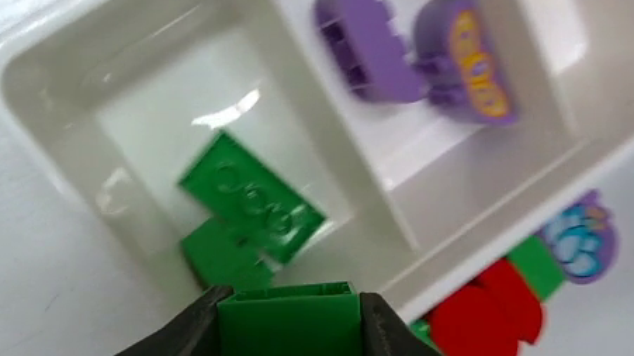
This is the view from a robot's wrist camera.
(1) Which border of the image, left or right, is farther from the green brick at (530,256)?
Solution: Left.
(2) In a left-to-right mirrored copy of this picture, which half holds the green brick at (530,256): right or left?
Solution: Left.
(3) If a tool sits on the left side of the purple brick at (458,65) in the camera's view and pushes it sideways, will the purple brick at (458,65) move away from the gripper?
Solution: Yes.
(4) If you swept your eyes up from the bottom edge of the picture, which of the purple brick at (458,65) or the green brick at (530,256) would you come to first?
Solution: The green brick.
